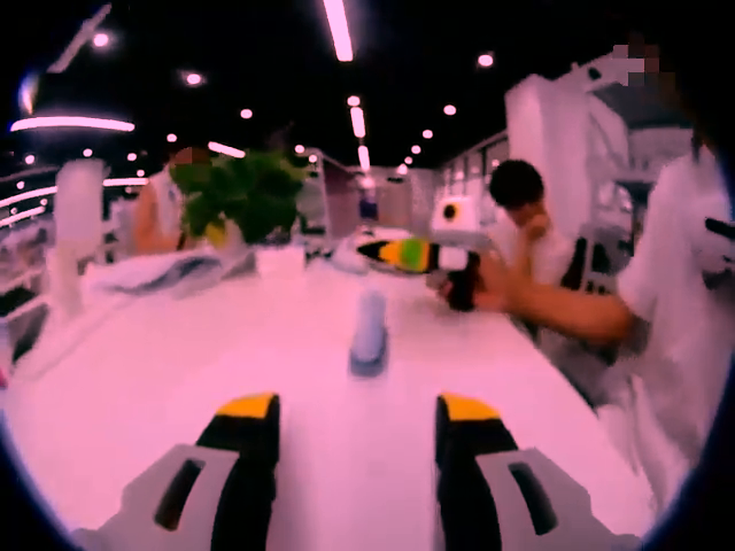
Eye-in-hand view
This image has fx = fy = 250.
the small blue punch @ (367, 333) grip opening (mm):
24
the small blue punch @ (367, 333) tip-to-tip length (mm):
68
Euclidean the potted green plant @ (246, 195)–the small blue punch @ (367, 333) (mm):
352
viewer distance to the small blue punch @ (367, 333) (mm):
173
